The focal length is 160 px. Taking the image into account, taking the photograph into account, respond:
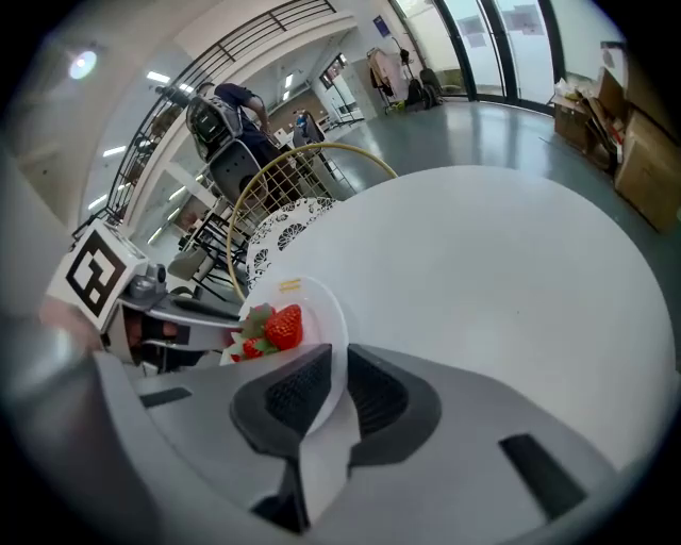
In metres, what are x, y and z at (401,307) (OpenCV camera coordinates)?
(0.048, 0.029, 0.118)

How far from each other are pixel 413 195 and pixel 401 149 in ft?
7.93

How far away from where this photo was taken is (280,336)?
12.4 cm

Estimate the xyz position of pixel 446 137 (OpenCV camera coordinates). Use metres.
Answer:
(1.401, -1.732, 1.531)

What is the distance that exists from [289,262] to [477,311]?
21.1 centimetres

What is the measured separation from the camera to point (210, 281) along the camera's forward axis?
2150 millimetres

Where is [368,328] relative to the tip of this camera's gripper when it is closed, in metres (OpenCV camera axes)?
(0.030, -0.006, 0.016)

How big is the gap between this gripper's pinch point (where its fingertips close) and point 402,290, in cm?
7.1

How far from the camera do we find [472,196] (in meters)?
0.13

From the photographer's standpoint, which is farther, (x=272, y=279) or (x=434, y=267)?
(x=272, y=279)

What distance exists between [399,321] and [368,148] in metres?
3.03

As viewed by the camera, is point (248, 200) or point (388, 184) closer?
point (388, 184)

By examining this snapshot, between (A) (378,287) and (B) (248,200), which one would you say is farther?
(B) (248,200)

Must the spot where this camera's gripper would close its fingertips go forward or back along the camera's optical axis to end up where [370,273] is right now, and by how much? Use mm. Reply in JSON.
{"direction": "forward", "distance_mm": 41}

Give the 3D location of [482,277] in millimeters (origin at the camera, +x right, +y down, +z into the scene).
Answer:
(105, 6, 96)

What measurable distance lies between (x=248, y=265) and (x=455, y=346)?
1.762 ft

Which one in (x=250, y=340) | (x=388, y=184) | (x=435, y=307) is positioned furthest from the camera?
(x=388, y=184)

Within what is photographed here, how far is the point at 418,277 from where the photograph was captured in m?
0.12

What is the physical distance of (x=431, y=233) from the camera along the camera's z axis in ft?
0.44

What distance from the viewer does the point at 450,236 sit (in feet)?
0.41

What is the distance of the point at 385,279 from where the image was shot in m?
0.14

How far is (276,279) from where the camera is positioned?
21.5 centimetres

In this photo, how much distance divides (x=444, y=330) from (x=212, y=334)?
19.6 cm

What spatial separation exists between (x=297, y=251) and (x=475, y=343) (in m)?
0.22

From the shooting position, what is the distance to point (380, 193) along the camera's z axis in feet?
0.65

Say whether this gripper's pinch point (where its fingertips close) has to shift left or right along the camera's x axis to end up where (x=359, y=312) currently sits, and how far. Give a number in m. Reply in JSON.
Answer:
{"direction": "right", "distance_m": 0.023}

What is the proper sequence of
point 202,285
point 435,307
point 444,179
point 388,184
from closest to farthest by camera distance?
point 435,307, point 444,179, point 388,184, point 202,285
